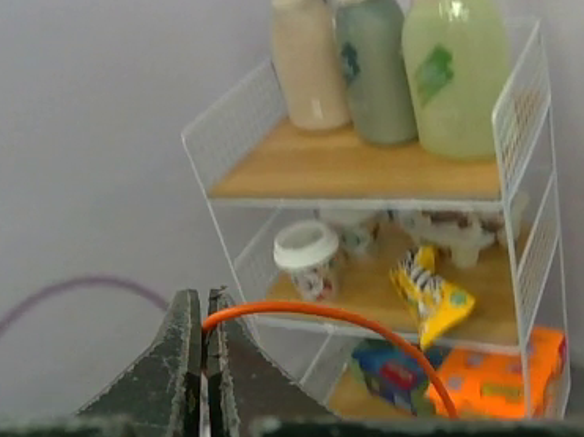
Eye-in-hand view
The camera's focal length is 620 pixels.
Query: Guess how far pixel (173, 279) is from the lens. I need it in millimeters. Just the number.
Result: 869
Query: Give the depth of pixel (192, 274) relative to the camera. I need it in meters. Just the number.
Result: 0.89
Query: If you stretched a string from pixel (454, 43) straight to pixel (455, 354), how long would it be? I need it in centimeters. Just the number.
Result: 37
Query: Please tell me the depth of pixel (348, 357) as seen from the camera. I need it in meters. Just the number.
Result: 0.89
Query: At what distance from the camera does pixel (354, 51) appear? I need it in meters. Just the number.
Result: 0.58
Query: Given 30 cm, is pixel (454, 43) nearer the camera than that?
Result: No
